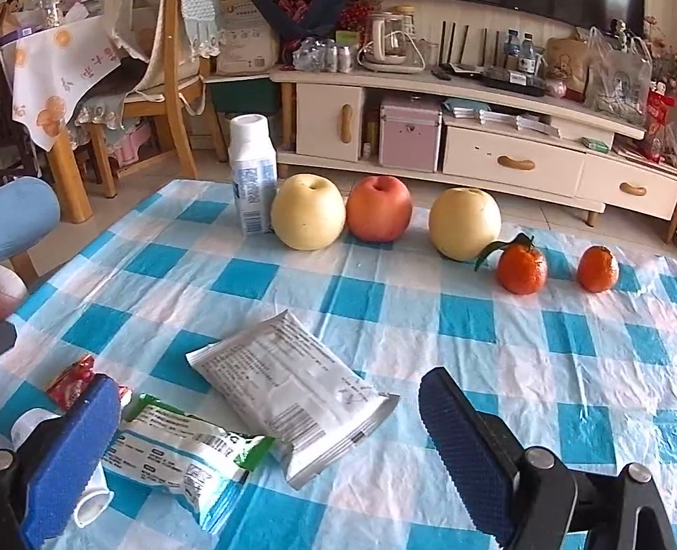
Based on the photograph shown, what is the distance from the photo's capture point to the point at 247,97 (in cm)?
145.3

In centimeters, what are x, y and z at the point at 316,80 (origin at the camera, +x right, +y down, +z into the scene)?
(-5.7, -67.9, 128.0)

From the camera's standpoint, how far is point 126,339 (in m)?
0.318

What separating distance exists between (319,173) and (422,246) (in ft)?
3.933

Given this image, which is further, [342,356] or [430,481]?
[342,356]

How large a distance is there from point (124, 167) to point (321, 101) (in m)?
1.003

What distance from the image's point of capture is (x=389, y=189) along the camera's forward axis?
423 mm

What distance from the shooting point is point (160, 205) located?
0.514 metres

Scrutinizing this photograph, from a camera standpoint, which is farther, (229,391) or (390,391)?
(390,391)

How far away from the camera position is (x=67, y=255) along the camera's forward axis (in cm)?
117.4

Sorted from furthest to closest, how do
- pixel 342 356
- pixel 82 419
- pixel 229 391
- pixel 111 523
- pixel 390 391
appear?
pixel 342 356 > pixel 390 391 > pixel 229 391 > pixel 111 523 > pixel 82 419

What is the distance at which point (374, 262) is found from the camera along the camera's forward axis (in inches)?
16.73

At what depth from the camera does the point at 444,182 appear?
141.2cm

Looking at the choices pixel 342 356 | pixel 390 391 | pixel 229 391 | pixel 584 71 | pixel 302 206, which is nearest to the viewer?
pixel 229 391

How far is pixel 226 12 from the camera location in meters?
1.342

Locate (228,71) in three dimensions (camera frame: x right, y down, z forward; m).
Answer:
(-0.424, -0.835, 1.431)

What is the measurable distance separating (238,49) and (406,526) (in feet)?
5.406

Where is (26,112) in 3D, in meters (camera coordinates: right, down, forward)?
(-1.013, -0.553, 0.936)

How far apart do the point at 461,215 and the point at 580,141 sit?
1248 millimetres

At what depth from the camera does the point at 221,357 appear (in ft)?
0.970

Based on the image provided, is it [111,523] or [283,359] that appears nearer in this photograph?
[111,523]

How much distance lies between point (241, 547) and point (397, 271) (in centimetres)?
29.8

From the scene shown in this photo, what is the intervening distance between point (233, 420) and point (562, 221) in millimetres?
1528
